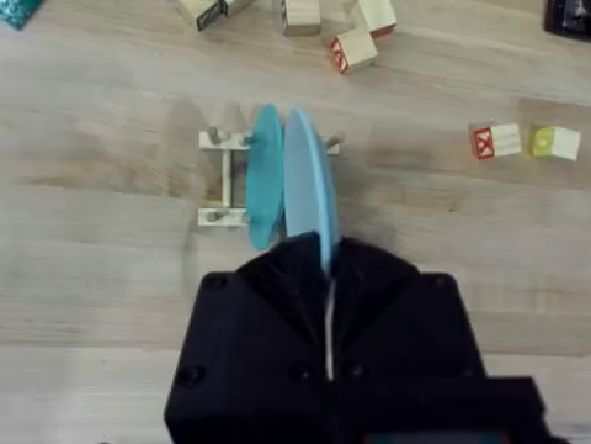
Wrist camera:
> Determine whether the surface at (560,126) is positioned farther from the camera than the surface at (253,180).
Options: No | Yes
Yes
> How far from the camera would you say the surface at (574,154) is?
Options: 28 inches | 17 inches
17 inches
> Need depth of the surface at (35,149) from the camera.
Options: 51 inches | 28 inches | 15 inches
15 inches
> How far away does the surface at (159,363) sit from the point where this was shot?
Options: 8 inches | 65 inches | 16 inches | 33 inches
16 inches
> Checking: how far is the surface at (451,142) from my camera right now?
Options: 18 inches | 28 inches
18 inches
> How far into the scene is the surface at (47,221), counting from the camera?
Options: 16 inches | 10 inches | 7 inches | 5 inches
16 inches
